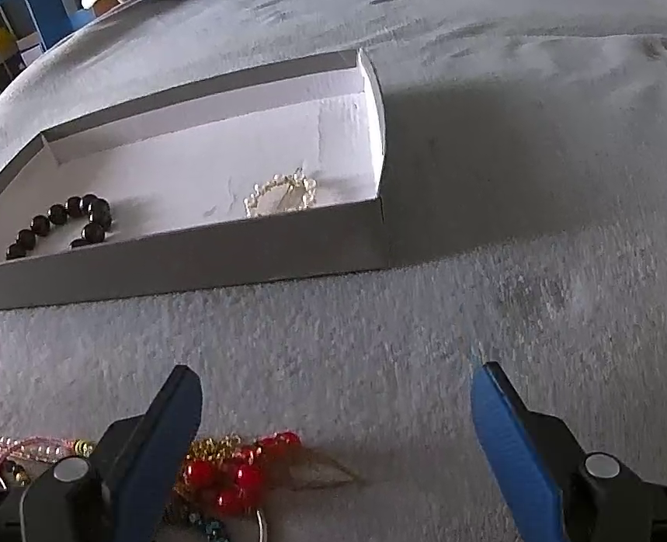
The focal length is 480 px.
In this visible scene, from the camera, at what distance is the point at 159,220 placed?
265mm

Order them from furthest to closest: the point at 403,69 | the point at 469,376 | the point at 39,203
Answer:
the point at 403,69, the point at 39,203, the point at 469,376

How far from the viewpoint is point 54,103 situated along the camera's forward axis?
53.0 cm

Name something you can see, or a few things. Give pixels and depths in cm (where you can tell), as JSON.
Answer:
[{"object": "black bead bracelet", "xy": [65, 224]}, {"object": "shallow grey box", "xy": [151, 274], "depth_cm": 20.8}, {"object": "small pearl bracelet", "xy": [281, 194]}]

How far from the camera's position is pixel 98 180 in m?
0.33

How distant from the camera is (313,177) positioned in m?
0.26

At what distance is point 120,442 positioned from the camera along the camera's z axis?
8.4cm

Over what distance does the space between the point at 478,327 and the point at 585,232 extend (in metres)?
0.07

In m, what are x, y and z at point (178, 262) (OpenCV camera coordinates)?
(-0.068, -0.004, 0.202)

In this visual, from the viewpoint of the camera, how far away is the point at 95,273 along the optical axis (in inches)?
8.19

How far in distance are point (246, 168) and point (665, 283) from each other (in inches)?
9.36

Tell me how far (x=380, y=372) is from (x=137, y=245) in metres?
0.11

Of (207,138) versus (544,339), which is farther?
(207,138)

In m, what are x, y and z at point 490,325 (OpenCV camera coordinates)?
(0.059, 0.021, 0.172)

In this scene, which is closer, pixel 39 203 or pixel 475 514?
pixel 475 514

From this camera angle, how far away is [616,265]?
0.584 feet

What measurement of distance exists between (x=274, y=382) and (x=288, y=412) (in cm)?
1.5

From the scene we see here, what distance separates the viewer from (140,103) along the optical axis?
0.34 meters
